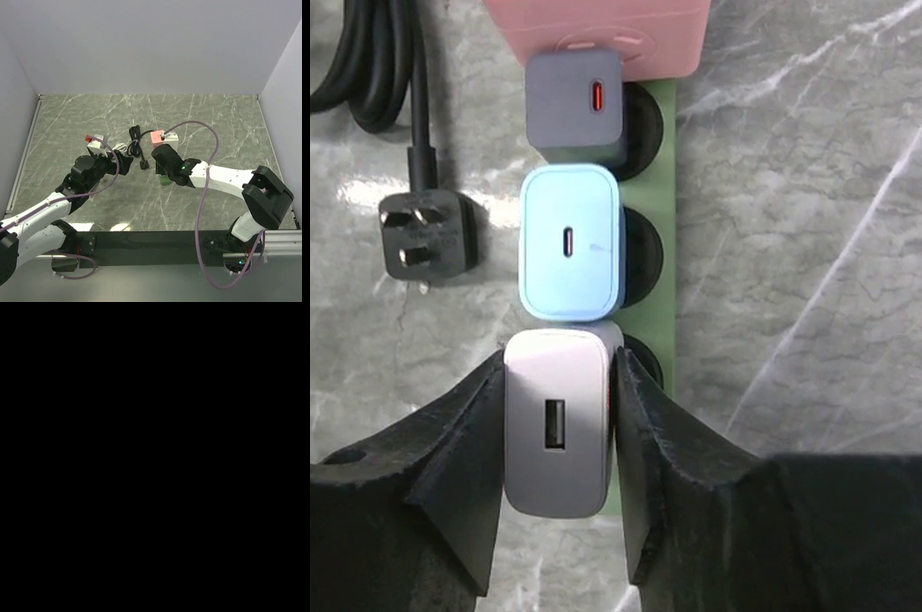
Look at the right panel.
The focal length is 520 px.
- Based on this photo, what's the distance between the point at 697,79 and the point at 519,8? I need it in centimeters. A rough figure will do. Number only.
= 10
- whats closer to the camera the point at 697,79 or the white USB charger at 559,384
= white USB charger at 559,384
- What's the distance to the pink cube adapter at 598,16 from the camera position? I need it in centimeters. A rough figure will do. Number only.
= 13
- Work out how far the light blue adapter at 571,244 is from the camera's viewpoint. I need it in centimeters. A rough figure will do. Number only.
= 14
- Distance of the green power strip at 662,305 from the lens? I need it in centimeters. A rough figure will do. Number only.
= 18
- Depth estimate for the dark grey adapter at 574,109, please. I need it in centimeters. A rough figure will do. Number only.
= 15
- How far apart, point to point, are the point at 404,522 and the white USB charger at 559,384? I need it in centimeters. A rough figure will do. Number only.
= 7
